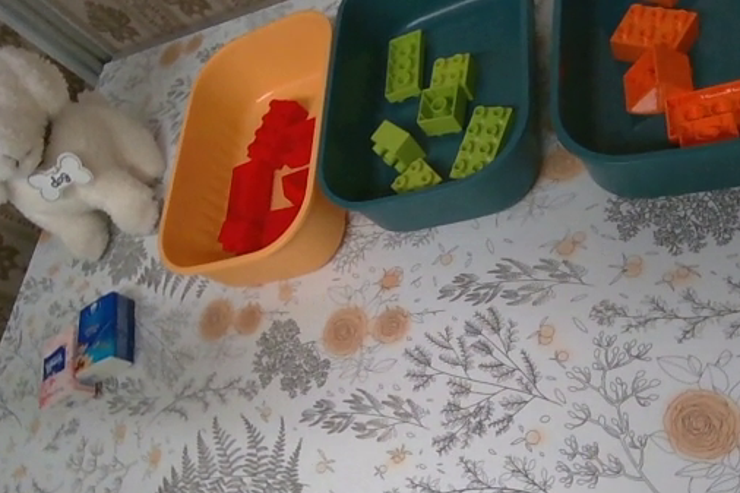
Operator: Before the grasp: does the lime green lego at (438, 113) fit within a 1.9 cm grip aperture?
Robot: no
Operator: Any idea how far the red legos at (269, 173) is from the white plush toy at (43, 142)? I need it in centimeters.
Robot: roughly 21.4 cm
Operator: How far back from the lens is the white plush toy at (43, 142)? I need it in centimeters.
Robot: roughly 52.4 cm
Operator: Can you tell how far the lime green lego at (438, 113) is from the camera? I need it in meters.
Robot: roughly 0.445 m
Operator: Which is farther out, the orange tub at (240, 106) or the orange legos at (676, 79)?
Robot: the orange tub
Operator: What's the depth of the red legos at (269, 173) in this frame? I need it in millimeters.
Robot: roughly 524 mm
